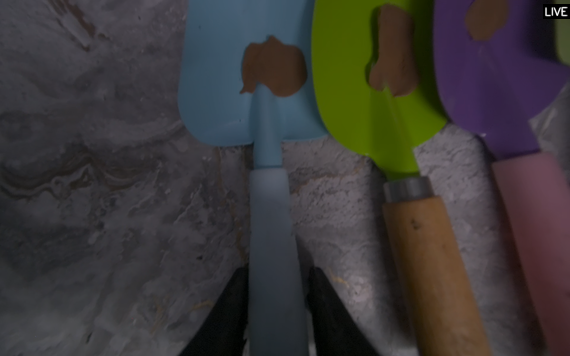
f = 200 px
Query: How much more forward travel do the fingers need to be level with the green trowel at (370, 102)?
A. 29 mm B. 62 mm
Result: A. 29 mm
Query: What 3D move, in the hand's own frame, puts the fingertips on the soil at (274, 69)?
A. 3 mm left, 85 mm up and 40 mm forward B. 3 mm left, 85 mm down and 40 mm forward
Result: A. 3 mm left, 85 mm up and 40 mm forward
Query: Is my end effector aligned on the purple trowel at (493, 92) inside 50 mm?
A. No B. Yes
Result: A. No
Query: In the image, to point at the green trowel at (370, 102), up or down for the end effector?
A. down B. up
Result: B. up
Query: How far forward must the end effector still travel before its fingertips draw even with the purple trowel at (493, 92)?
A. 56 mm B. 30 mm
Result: B. 30 mm
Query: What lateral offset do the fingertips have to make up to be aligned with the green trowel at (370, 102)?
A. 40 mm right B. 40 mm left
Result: A. 40 mm right
